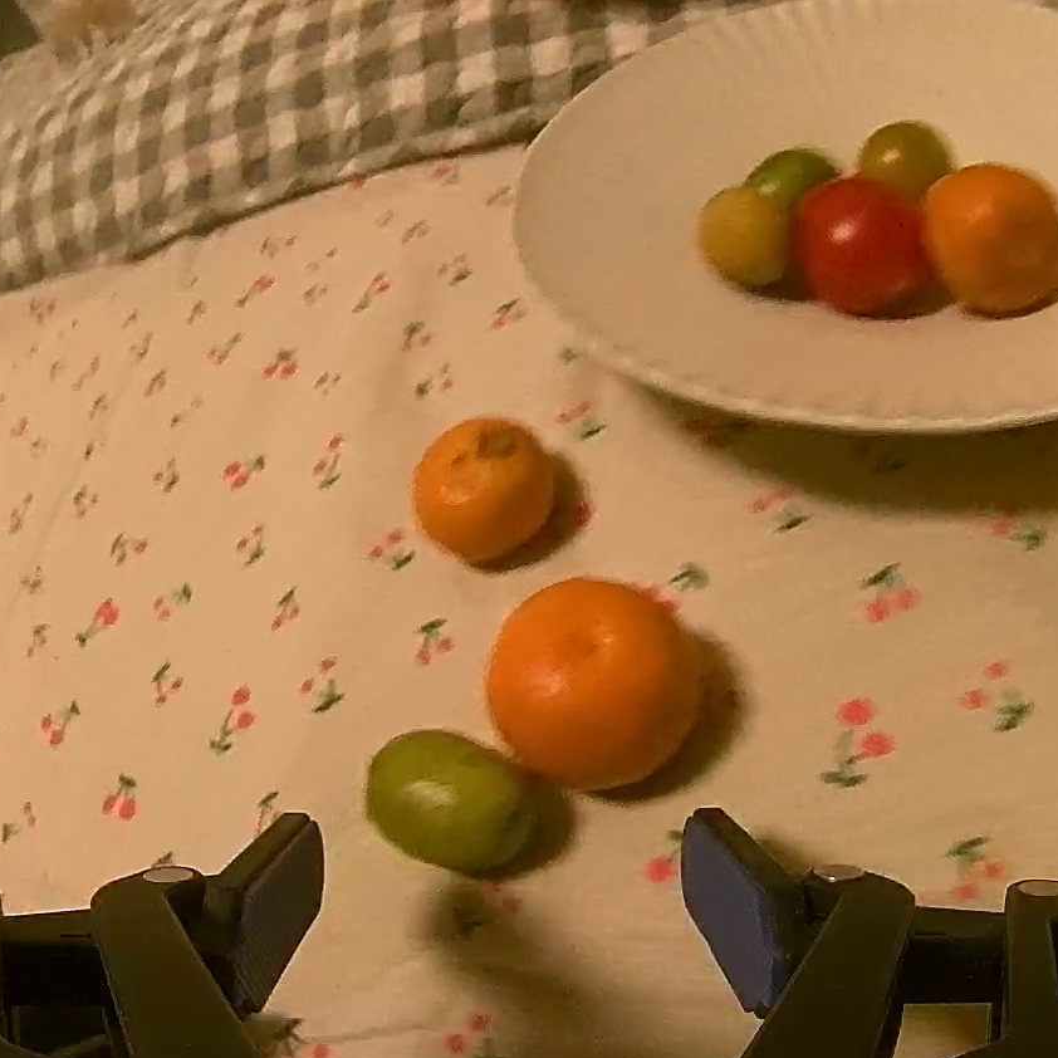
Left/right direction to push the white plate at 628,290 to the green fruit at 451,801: left.
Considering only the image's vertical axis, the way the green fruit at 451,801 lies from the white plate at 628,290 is down.
